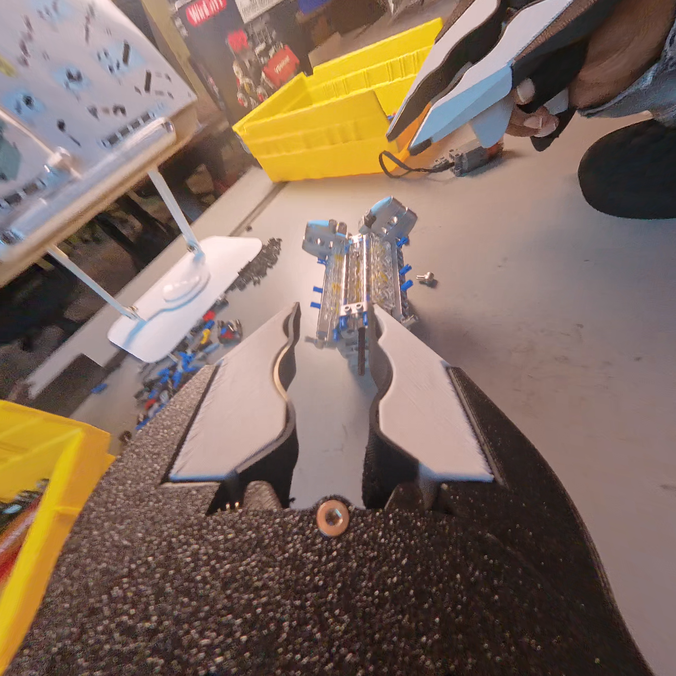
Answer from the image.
closer one? the spot at (294, 337) / the spot at (281, 459)
The spot at (281, 459).

Along the viewing direction, how far away is the spot at (646, 466)? Roughly is fine. Spell it out.
Fourteen centimetres.

Work out how far the spot at (570, 264) is from the camera's viewpoint. Roughly is fine. Spell it out.
Twenty-two centimetres.

